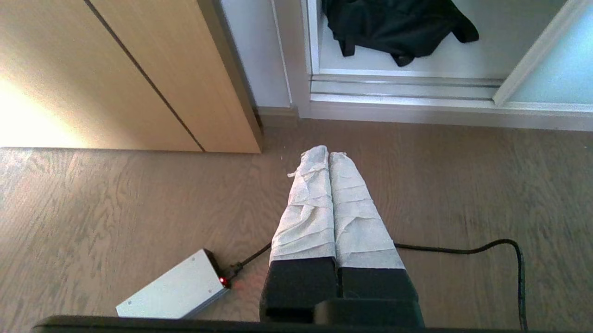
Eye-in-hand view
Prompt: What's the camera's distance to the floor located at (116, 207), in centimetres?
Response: Roughly 78.6 centimetres

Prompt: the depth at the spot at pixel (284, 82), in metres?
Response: Roughly 0.719 metres

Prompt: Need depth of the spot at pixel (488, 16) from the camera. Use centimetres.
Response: Roughly 85.9 centimetres

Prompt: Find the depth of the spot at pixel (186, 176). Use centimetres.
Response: Roughly 81.1 centimetres

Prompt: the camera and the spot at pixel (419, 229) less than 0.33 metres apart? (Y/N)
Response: N

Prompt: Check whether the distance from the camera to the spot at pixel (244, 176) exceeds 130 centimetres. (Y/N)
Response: N

